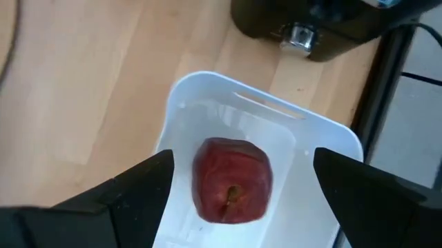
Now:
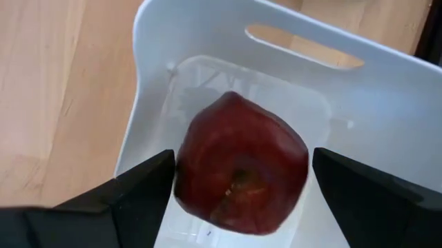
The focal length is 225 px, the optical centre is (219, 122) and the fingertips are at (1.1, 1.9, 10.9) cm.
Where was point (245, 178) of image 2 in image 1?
[235, 190]
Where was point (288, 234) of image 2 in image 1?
[264, 221]
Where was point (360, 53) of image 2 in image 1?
[303, 115]
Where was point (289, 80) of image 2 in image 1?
[267, 119]
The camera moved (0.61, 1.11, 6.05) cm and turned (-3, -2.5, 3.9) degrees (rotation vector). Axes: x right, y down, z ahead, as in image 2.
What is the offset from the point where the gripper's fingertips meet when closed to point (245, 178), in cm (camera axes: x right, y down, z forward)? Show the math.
In image 1: (235, 190)
Lens distortion: small
Without the rotation = (235, 190) rotated by (3, 2.5, -3.9) degrees = (249, 176)
Shift in x = 249 − 245 = 4 px, too small to triangulate
Depth by eye ≈ 9.0 cm
Right of the camera = (x − centre x) × depth ÷ focal length = (245 − 219) × 9.0 ÷ 225 = 1.0 cm
Down from the camera = (y − centre y) × depth ÷ focal length = (178 − 122) × 9.0 ÷ 225 = 2.2 cm
Offset = (right, down, depth) − fingertips = (1.0, 2.2, 9.0) − (1.1, 1.9, 10.9) = (-0.1, 0.3, -1.9) cm
Would the fingertips close on that exact spot? yes
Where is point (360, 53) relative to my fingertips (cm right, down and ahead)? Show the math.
In image 1: (303, 115)
Lens distortion: small
Without the rotation = (303, 115) rotated by (3, 2.5, -3.9) degrees = (314, 97)
Shift in x = 314 − 360 = -46 px
Pixels from centre = 314 − 219 = 95 px
Depth = (focal length × move right − pixels from centre × move ahead) ÷ shift = (225 × 0.61 − 95 × 6.05) ÷ (-46) = (137.25 − 574.75) ÷ (-46) = -437.5 ÷ (-46) = 9.5 cm
Right of the camera = (x − centre x) × depth ÷ focal length = (360 − 219) × 9.5 ÷ 225 = 6.0 cm
Down from the camera = (y − centre y) × depth ÷ focal length = (53 − 122) × 9.5 ÷ 225 = -2.9 cm
Offset = (right, down, depth) − fingertips = (6.0, -2.9, 9.5) − (1.1, 1.9, 10.9) = (4.9, -4.8, -1.4) cm
Would the fingertips close on that exact spot? no
